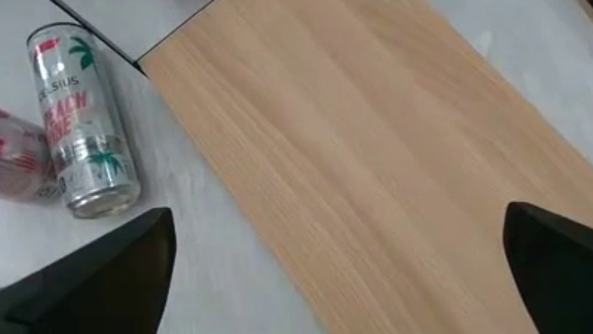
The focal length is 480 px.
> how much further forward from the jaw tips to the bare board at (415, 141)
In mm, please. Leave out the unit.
219
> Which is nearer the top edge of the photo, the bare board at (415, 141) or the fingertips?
the bare board at (415, 141)
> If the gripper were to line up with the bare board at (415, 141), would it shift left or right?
right
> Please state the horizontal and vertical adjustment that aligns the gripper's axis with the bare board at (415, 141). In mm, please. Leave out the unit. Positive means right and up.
(75, -53)
